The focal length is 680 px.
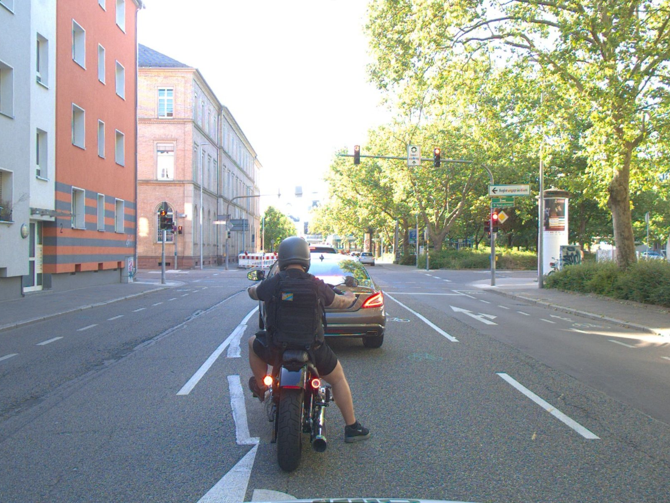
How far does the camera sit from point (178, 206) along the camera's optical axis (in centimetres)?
4806

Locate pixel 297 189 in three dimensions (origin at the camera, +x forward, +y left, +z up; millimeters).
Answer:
(51956, 2881, 4560)

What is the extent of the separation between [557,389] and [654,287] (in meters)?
11.7

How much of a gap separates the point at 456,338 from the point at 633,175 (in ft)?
52.3

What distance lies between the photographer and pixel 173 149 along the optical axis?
158 ft

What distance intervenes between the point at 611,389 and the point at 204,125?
48.9 meters

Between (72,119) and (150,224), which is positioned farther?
(150,224)

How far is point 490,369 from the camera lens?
29.1ft

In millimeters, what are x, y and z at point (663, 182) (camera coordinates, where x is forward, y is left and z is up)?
(21548, -10430, 2083)

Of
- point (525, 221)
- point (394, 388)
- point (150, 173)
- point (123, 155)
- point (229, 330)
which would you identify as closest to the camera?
point (394, 388)

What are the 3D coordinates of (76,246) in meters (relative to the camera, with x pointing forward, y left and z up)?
(23.48, 9.01, 0.16)

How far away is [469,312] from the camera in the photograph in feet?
56.7

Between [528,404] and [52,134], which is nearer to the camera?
[528,404]

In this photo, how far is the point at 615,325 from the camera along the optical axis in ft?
49.6

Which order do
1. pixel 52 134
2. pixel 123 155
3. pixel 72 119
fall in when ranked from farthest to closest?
pixel 123 155 > pixel 72 119 > pixel 52 134

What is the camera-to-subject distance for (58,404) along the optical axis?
6.95m

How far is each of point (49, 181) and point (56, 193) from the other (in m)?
0.69

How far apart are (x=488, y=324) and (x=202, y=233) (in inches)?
1441

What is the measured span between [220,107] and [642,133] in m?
43.8

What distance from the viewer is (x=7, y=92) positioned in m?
18.6

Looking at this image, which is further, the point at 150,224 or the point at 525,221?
the point at 525,221

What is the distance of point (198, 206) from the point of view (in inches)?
2005

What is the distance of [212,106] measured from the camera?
57.0 meters
